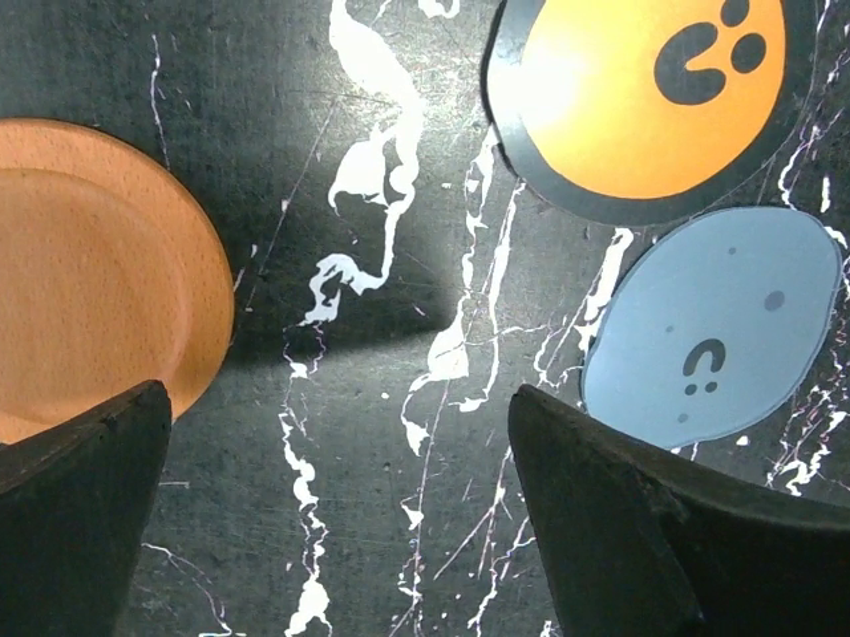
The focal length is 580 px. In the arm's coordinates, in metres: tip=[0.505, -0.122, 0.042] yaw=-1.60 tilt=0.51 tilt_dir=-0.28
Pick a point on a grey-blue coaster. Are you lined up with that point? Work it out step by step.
Grey-blue coaster: pixel (715, 324)
Where the gripper would land: (328, 355)
Error right in the image ≈ 0.126 m
Error up in the image ≈ 0.005 m
Image right, in the arm's axes = (cos(yaw), sin(yaw)) = (cos(-1.60), sin(-1.60)) = (-0.029, -1.000)
Image up, in the arm's axes = (-sin(yaw), cos(yaw)) = (1.000, -0.029)
Move = error right · image right + error up · image up = 0.126 · (-0.029, -1.000) + 0.005 · (1.000, -0.029) = (0.001, -0.126) m
Target = tip + move = (0.505, -0.122) + (0.001, -0.126) = (0.506, -0.248) m
Distance to move = √(0.001² + (-0.126)²) = 0.126 m
Lined up (within 0.02 m)? 0.126 ≥ 0.02, so no
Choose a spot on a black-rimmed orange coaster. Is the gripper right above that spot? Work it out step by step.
Black-rimmed orange coaster: pixel (648, 92)
Where the gripper would land: (328, 355)
Error right in the image ≈ 0.086 m
Error up in the image ≈ 0.074 m
Image right, in the arm's axes = (cos(yaw), sin(yaw)) = (cos(-1.60), sin(-1.60)) = (-0.029, -1.000)
Image up, in the arm's axes = (-sin(yaw), cos(yaw)) = (1.000, -0.029)
Move = error right · image right + error up · image up = 0.086 · (-0.029, -1.000) + 0.074 · (1.000, -0.029) = (0.072, -0.088) m
Target = tip + move = (0.505, -0.122) + (0.072, -0.088) = (0.577, -0.210) m
Distance to move = √(0.072² + (-0.088)²) = 0.114 m
Lined up (within 0.02 m)? 0.114 ≥ 0.02, so no
